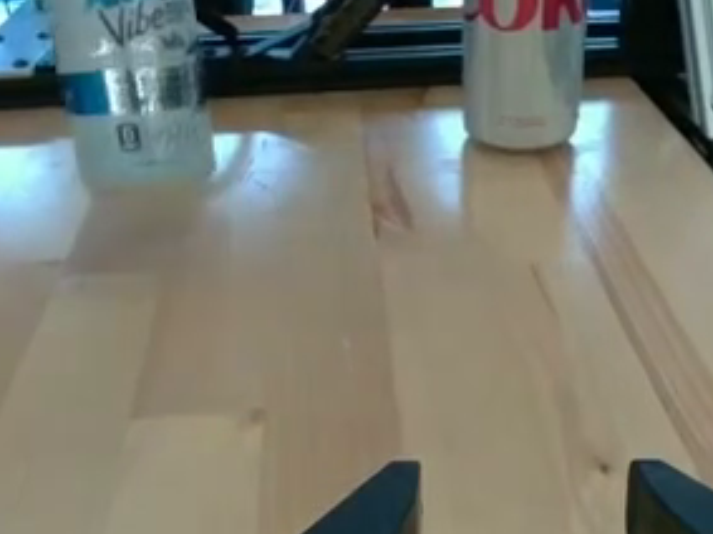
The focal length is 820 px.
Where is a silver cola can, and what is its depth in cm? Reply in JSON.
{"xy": [530, 16], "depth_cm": 40.3}
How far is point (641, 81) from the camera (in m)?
0.55
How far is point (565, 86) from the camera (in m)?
0.44
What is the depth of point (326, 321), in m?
0.33
